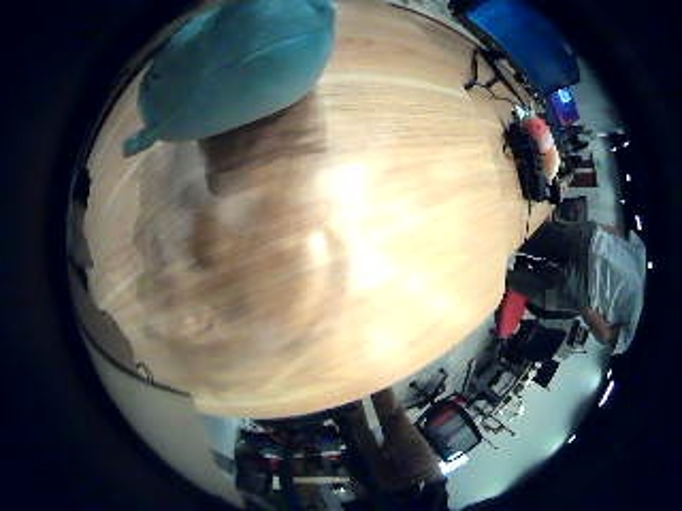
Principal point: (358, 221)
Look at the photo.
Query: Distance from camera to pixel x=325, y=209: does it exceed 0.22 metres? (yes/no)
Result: no
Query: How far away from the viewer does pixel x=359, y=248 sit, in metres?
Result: 0.117 metres from the camera.
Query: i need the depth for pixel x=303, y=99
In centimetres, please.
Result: Roughly 9.6 centimetres from the viewpoint.
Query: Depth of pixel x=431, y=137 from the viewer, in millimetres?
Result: 128 millimetres or so.
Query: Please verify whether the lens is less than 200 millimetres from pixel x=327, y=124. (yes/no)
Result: yes
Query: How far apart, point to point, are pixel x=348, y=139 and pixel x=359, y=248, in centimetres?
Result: ~8.2 centimetres
